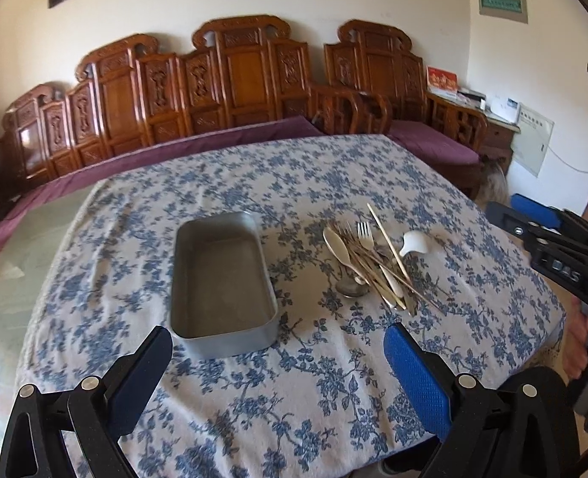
Find out if the empty grey metal tray @ 220,278 is farther than 60 cm from the camera
No
Please estimate how far the empty grey metal tray @ 220,278 lies from the white ceramic spoon @ 414,243. Tell me briefly.
Approximately 30.9 cm.
How much farther into the scene does the spot at pixel 340,93 lie than the blue floral tablecloth @ 278,410? Tell me briefly.
By about 70.4 cm.
Need the closer of the white ceramic spoon @ 414,243 and the spot at pixel 311,458 to the camera. Tell me briefly.
The spot at pixel 311,458, I think.
Which is farther away in this picture, the spot at pixel 386,286 or the spot at pixel 368,232? Tell me briefly.
The spot at pixel 368,232 is the farther one.
